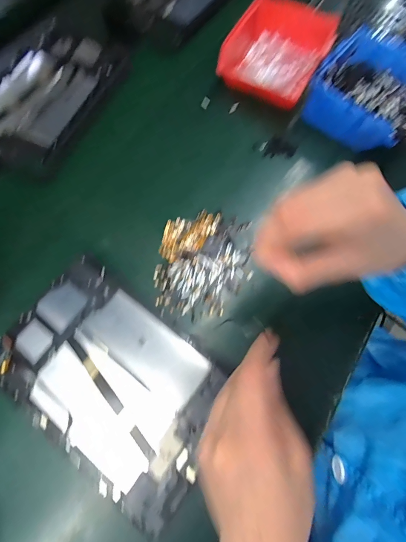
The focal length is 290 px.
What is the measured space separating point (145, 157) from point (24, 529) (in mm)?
481

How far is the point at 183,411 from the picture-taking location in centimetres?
29.9

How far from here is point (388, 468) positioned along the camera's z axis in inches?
9.63

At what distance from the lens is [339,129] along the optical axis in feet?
1.24

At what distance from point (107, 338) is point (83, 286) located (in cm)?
6.6

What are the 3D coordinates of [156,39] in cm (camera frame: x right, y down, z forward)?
(-7.6, -37.5, 44.8)

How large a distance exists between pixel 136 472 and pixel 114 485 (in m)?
0.02

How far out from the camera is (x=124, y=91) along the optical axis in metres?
0.42

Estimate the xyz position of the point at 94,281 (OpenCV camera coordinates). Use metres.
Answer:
(-0.123, 0.010, 0.336)

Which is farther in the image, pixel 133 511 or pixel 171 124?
pixel 171 124

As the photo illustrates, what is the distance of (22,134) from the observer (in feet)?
1.28

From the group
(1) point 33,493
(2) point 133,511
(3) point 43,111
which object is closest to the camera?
(2) point 133,511

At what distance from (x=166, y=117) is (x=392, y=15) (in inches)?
16.70

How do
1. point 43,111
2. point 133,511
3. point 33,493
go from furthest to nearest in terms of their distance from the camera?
1. point 43,111
2. point 33,493
3. point 133,511

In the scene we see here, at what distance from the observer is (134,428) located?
301mm

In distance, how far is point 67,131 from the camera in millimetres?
400

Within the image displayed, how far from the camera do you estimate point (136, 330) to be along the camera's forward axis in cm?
31.6

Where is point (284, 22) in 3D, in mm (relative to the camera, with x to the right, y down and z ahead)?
(123, -376, 416)

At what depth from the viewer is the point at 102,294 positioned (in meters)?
0.33

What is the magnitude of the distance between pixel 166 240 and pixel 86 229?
163mm

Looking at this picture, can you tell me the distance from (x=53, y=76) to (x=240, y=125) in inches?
11.28

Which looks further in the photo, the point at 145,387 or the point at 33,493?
the point at 33,493
